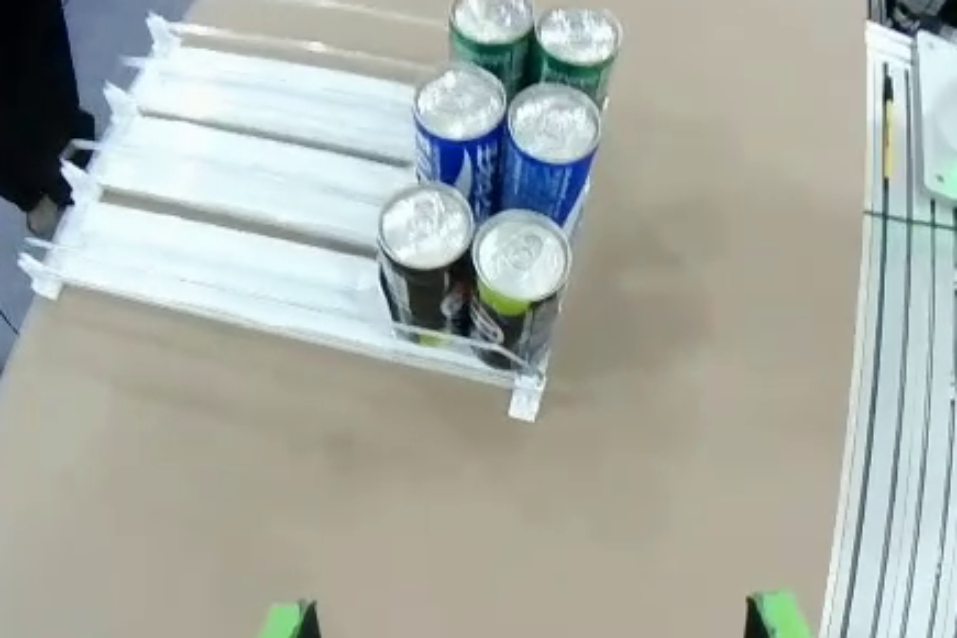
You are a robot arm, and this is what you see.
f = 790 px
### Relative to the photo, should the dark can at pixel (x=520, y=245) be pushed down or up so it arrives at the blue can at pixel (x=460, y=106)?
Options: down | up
up

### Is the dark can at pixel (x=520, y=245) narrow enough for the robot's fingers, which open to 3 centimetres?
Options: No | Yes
No

